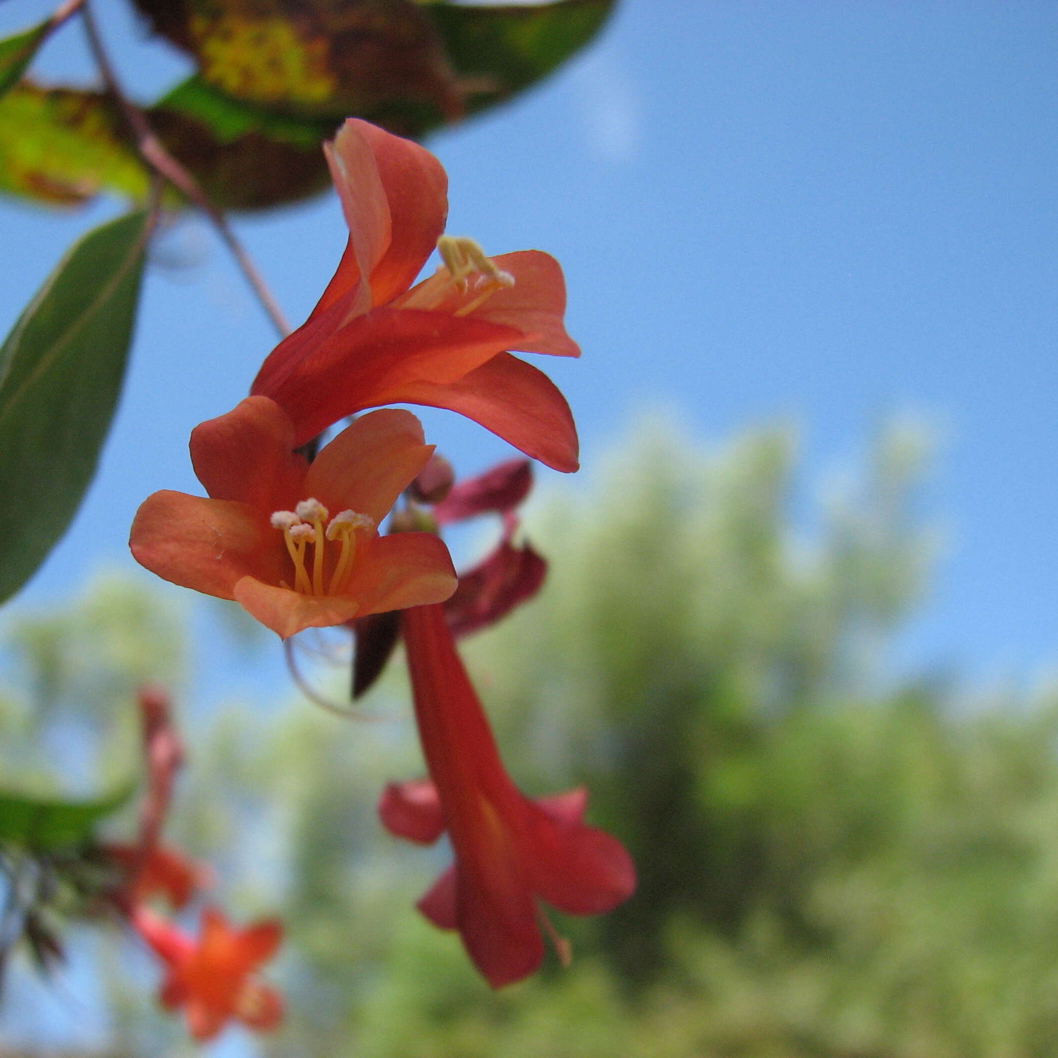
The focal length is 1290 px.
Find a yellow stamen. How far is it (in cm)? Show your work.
Location: (319, 535)
Edge pixels: (313, 498), (327, 594)
Size in the image = √((327 − 313)² + (594 − 498)²) = 97 px
Physical size ≈ 1.0 cm
Depth = focal length × physical size ÷ size in the image = 1290 × 1.0 ÷ 97 = 13.3 cm
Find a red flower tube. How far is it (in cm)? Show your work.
Location: (492, 823)
Edge pixels: (405, 611), (543, 958)
Size in the image = √((543 − 405)² + (958 − 611)²) = 373 px
Physical size ≈ 5.0 cm
Depth = focal length × physical size ÷ size in the image = 1290 × 5.0 ÷ 373 = 17.3 cm
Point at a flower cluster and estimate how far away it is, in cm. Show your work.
Location: (398, 571)
Edge pixels: (369, 127), (490, 981)
Size in the image = √((490 − 369)² + (981 − 127)²) = 863 px
Physical size ≈ 9.7 cm
Depth = focal length × physical size ÷ size in the image = 1290 × 9.7 ÷ 863 = 14.5 cm
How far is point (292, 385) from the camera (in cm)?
14.3
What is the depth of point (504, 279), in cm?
14.8
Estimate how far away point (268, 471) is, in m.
0.140
